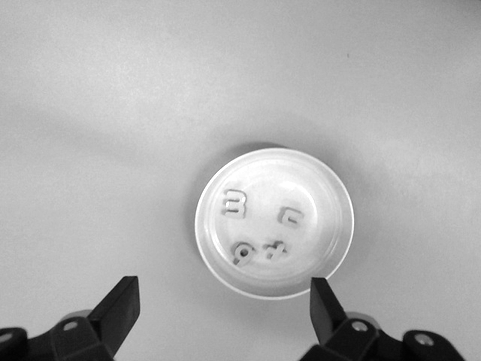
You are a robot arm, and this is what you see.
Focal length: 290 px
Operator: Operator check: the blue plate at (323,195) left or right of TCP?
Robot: right
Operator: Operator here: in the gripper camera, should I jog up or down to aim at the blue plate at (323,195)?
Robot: up
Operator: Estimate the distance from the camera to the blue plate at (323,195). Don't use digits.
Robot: thirty-seven centimetres
